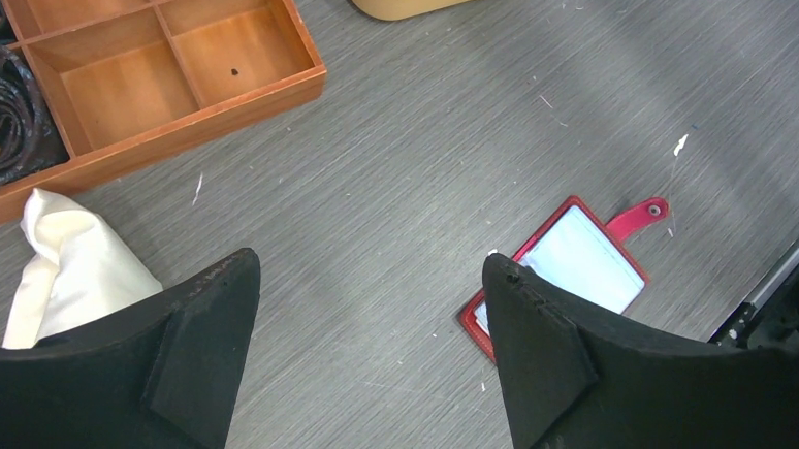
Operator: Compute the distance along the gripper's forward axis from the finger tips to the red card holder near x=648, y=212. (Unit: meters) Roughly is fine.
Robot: 0.16m.
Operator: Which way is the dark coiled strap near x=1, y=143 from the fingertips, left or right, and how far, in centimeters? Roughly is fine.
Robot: Left by 24cm.
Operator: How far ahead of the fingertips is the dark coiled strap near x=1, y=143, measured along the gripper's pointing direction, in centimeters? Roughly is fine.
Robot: 13cm.
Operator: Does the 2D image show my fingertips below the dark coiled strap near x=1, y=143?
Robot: Yes.
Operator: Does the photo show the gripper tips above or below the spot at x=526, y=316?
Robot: Above.
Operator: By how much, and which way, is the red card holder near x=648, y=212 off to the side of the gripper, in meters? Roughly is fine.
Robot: Right by 0.24m.
